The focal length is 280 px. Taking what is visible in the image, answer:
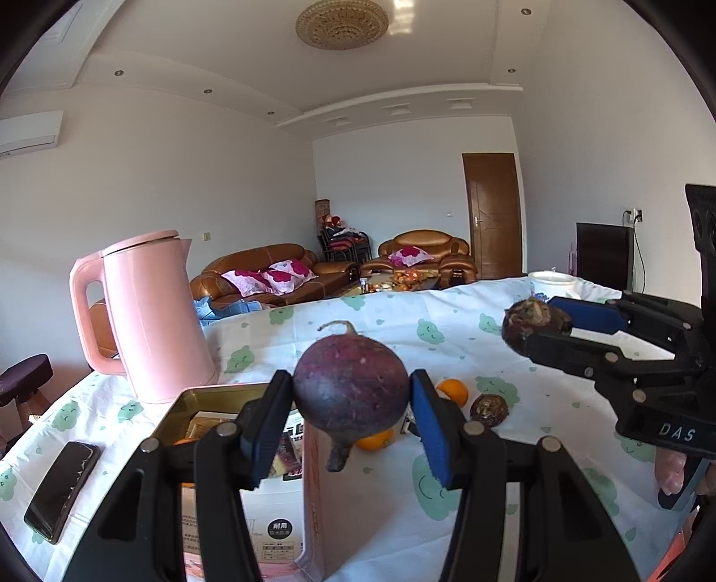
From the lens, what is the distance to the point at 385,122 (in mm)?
3822

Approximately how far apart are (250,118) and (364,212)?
7.887 ft

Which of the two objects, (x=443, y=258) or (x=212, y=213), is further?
(x=443, y=258)

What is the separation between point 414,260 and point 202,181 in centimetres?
274.5

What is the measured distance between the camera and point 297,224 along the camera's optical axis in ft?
13.534

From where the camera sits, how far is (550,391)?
0.244 m

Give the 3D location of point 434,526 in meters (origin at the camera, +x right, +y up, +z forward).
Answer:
(0.057, -0.149, 0.135)

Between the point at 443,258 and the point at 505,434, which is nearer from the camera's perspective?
the point at 505,434

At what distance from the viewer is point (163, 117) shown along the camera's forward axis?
1.804 meters

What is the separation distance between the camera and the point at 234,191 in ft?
9.586

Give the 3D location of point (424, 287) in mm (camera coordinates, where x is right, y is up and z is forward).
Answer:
(596, 150, 2164)

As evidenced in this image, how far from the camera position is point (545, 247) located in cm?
291.1

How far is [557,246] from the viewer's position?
8.311 feet

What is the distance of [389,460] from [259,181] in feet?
12.529

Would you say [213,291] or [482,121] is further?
[482,121]

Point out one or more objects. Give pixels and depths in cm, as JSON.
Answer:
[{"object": "pink kettle", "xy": [152, 317], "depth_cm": 27.1}, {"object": "round purple fruit", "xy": [351, 390], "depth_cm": 9.6}, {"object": "open tin box", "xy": [210, 403], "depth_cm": 26.9}]

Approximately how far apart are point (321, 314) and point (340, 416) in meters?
0.379

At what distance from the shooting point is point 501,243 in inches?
149.77
